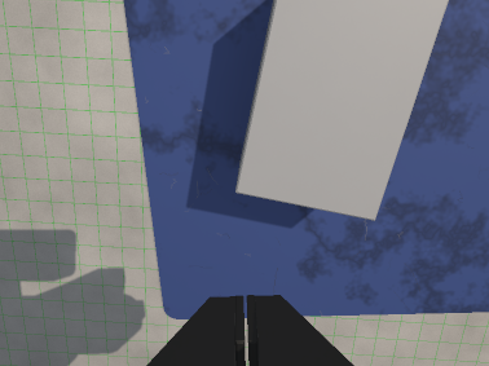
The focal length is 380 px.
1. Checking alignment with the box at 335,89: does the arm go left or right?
Right.
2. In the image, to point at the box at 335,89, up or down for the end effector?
Up.
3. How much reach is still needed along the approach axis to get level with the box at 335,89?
3.9 inches.
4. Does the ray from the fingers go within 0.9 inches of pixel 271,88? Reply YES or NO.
NO.
